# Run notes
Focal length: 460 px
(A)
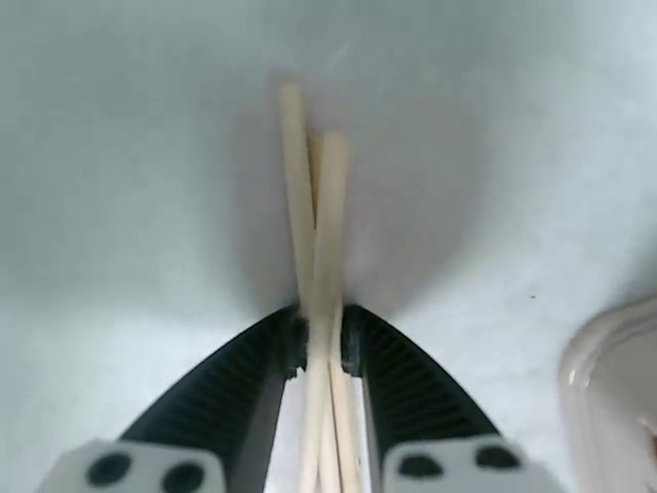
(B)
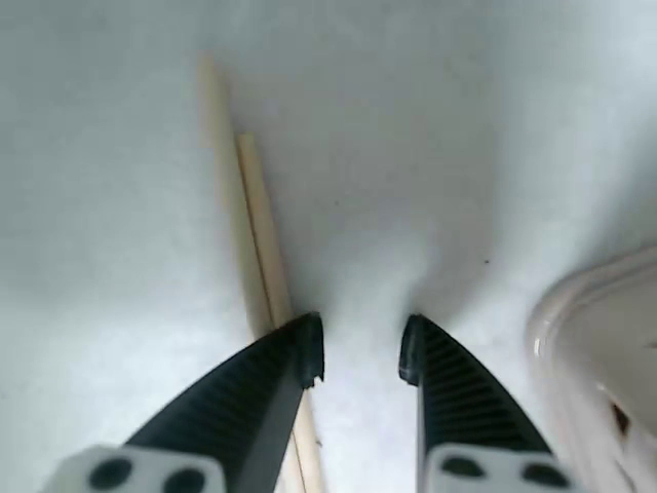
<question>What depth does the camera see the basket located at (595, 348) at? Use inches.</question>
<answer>I'd estimate 4.1 inches.</answer>
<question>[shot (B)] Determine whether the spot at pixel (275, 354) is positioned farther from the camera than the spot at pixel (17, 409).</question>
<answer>No</answer>
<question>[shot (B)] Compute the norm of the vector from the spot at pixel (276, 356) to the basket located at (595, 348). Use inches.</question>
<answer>Approximately 2.8 inches.</answer>
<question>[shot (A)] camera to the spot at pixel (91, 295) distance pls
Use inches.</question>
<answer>Looks like 4.6 inches.</answer>
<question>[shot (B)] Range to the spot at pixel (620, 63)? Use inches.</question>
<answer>Somewhere near 4.1 inches.</answer>
